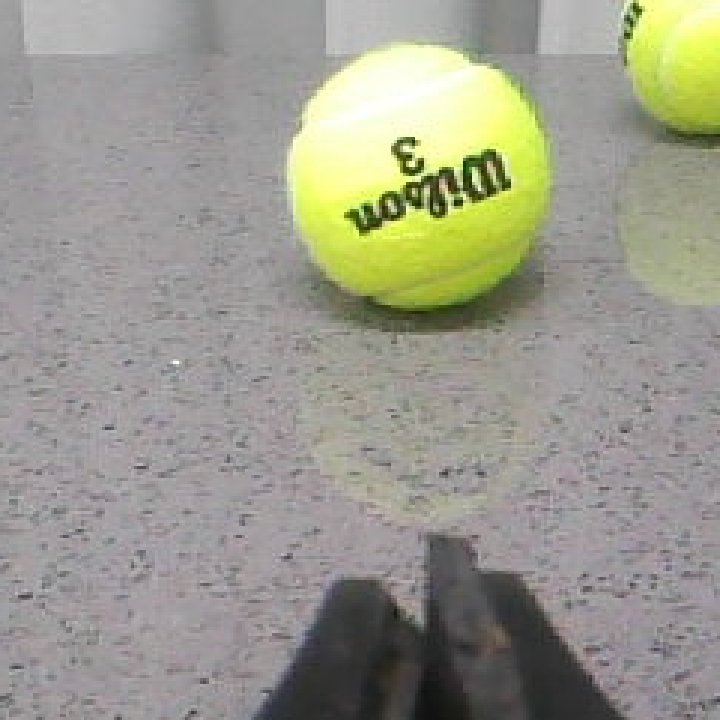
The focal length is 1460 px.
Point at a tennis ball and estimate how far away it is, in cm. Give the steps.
Location: (419, 153)
Edges: (365, 298), (468, 59)
Span in pixels = sqrt((468 - 365)^2 + (298 - 59)^2) = 260 px
Real span: about 6.6 cm
Depth = focal length * real span / span in pixels = 1460 * 6.6 / 260 = 37.1 cm
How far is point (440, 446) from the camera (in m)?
0.323
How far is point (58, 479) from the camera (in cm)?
31.5
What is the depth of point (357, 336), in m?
0.380
